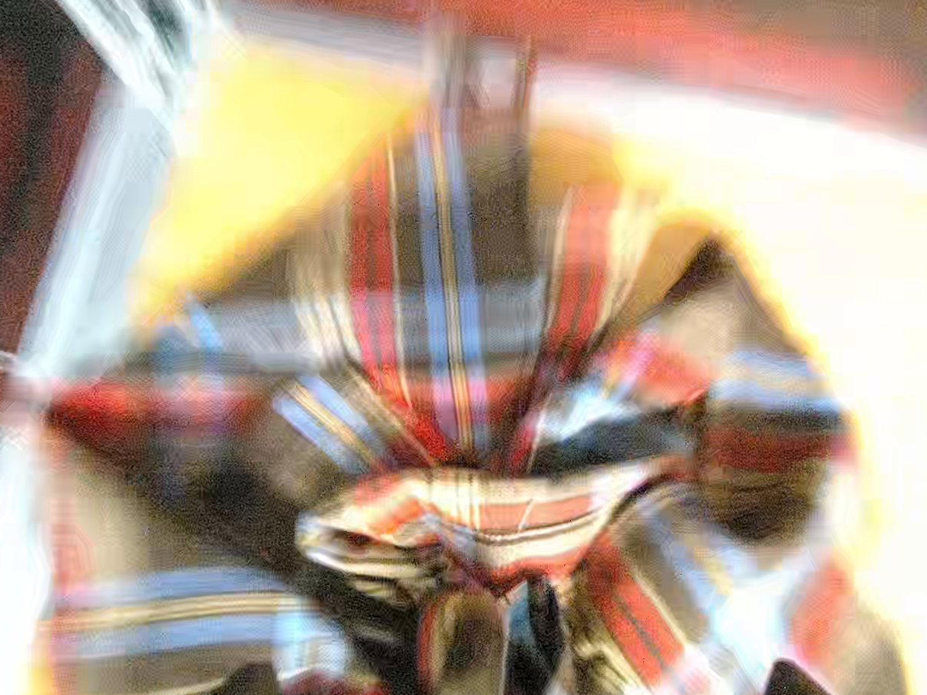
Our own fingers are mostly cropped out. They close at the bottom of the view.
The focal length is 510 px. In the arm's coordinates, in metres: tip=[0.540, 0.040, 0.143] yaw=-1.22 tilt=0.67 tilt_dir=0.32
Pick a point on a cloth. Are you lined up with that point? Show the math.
Cloth: at (498, 513)
Where the gripper would land, going straight down: (483, 602)
Gap right in the picture: about 0.005 m
Gap up in the picture: about 0.028 m
Picture right, in the arm's axes = (cos(yaw), sin(yaw)) = (cos(-1.22), sin(-1.22)) = (0.344, -0.939)
Picture up, in the arm's axes = (-sin(yaw), cos(yaw)) = (0.939, 0.344)
Move = gap right * picture right + gap up * picture up = 0.005 * (0.344, -0.939) + 0.028 * (0.939, 0.344) = (0.028, 0.005) m
Target = tip + move = (0.540, 0.040) + (0.028, 0.005) = (0.568, 0.045) m
Distance to move = sqrt(0.028^2 + 0.005^2) = 0.028 m
Lined up (within 0.02 m)? 0.028 >= 0.02, so no
